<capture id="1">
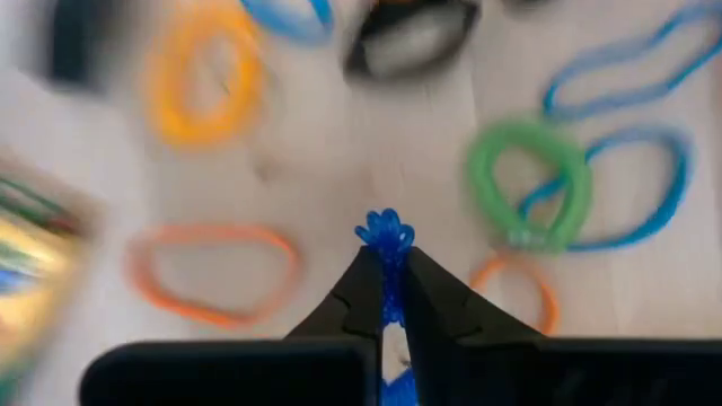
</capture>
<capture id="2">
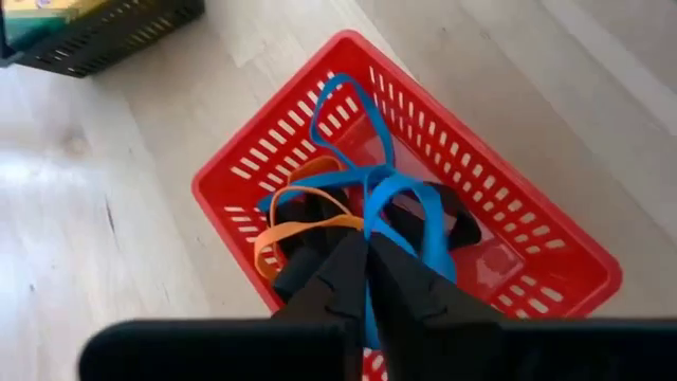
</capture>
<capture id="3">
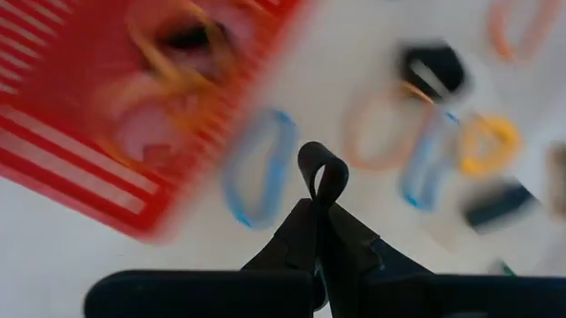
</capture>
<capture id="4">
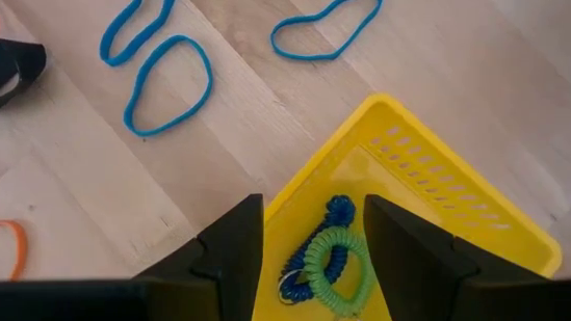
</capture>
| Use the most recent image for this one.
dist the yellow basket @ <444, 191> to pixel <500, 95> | 80 mm |
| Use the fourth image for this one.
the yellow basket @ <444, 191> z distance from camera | 180 mm |
